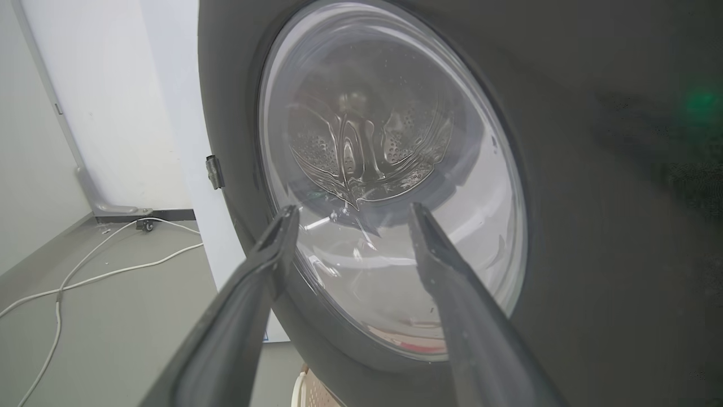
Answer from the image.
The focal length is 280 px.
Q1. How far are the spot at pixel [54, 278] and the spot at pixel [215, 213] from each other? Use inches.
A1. Around 32.5 in.

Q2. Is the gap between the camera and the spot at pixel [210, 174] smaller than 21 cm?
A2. No.

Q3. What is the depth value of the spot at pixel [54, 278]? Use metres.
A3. Around 0.803 m.

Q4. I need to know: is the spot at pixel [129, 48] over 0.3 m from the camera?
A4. Yes.

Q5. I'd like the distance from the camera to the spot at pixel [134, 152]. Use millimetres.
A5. Around 961 mm.

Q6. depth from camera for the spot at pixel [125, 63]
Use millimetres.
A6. Around 828 mm.

